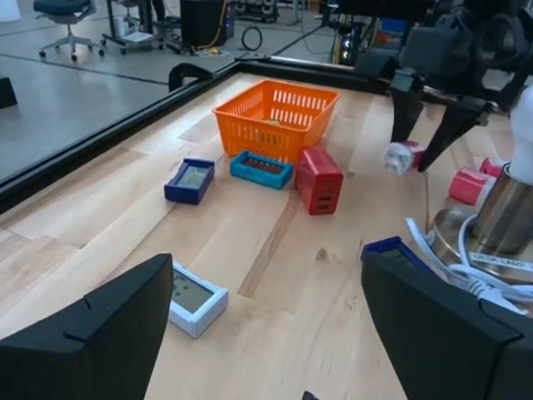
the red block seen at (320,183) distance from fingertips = 22.8 cm
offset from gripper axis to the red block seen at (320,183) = 6.4 cm to the right / 3.9 cm down
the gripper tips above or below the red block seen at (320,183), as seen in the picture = below
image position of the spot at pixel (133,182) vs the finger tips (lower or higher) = higher
